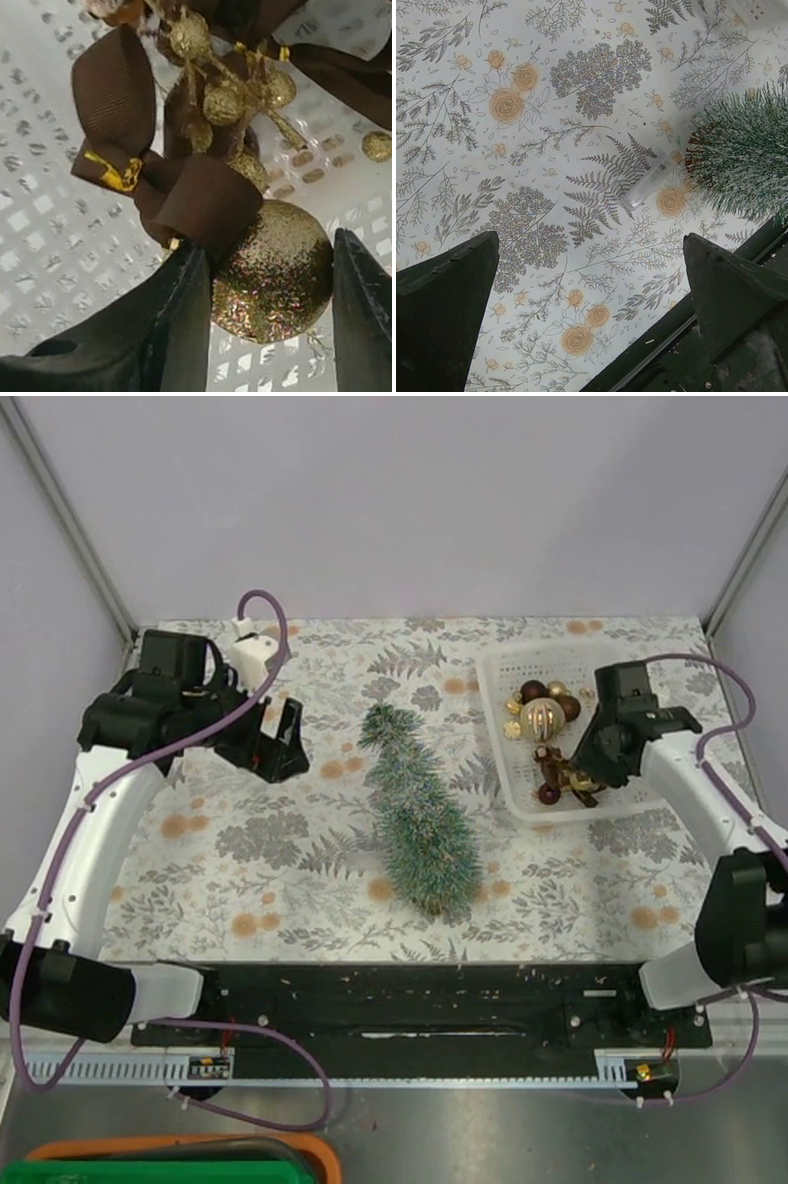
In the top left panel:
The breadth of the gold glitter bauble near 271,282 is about 1 inch.
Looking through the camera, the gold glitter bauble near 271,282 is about 5 inches away.
